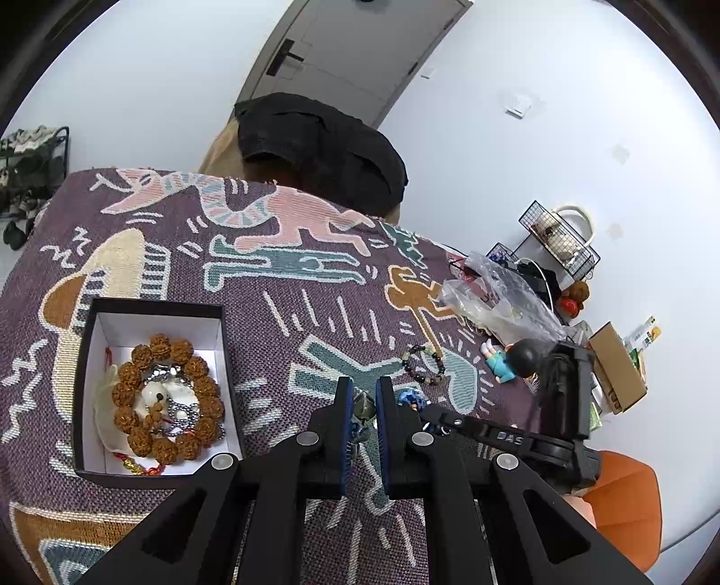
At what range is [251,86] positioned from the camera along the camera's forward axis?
100.0cm

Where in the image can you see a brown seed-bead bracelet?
(134, 395)

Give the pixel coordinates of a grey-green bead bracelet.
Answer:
(365, 407)

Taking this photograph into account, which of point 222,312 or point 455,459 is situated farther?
point 222,312

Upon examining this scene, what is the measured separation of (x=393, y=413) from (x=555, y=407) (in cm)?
18.0

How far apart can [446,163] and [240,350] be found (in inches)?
49.42

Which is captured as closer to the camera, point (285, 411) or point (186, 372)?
point (186, 372)

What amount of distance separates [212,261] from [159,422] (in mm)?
192

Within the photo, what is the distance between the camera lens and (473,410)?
0.335m

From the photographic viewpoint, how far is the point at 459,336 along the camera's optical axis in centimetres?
44.1

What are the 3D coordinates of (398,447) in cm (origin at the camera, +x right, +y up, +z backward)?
(1.1, -4.2, -7.8)

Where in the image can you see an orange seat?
(626, 505)

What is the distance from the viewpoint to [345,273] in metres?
0.387

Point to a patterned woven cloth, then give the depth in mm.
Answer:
(280, 278), 313 mm

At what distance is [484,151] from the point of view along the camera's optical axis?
0.954 metres

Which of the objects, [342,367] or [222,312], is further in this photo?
[342,367]

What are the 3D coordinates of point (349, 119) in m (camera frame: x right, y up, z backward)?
(-0.034, 0.504, -0.594)

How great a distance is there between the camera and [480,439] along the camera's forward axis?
184 mm

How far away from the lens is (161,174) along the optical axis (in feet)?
0.941

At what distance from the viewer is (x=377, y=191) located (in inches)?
24.87

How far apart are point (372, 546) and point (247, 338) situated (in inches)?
8.38

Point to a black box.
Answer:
(86, 347)

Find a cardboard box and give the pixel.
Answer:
[615, 369]
